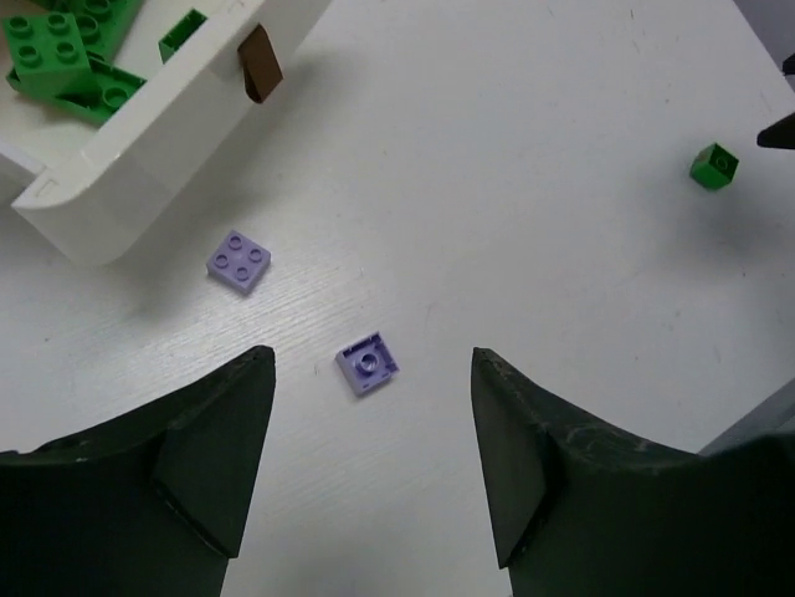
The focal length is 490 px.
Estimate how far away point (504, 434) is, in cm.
10.5
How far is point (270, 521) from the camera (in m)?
0.314
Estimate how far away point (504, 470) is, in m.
0.106
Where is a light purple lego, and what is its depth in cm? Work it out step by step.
Location: (239, 264)
Endpoints: (218, 250), (261, 277)
Span in the image = √((261 − 218)² + (277 − 250)²) = 51 px
True span ≈ 3.4 cm
Distance from the camera = focal length × true span ÷ span in the image = 490 × 3.4 ÷ 51 = 32.7 cm
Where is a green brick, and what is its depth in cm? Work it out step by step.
Location: (713, 168)
Endpoints: (698, 156), (730, 180)
Span in the image = √((730 − 698)² + (180 − 156)²) = 40 px
True span ≈ 3.7 cm
Distance from the camera = focal length × true span ÷ span in the image = 490 × 3.7 ÷ 40 = 45.3 cm
